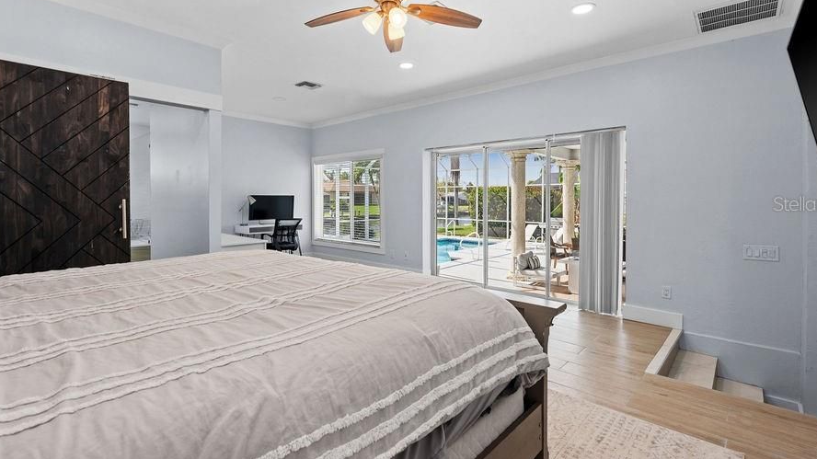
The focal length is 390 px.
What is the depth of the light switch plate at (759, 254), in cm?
326.4
